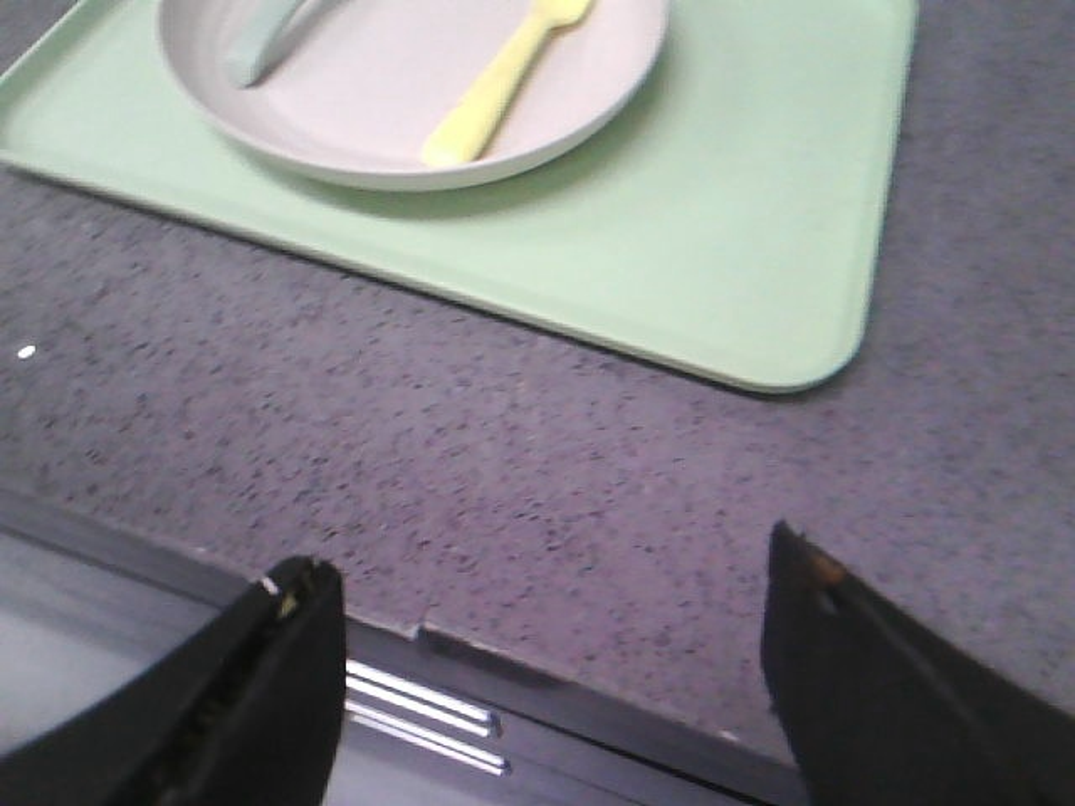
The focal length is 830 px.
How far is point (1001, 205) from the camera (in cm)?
34.4
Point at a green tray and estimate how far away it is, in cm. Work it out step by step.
Position in the image: (699, 242)
Edges: (111, 196), (886, 196)
Size in the image = 886 - 111 = 775 px
Physical size ≈ 31.3 cm
Depth = focal length × physical size / size in the image = 830 × 31.3 / 775 = 33.5 cm
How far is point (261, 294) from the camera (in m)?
0.323
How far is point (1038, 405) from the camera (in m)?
0.296
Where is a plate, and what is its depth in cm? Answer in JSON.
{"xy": [372, 74], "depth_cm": 37.9}
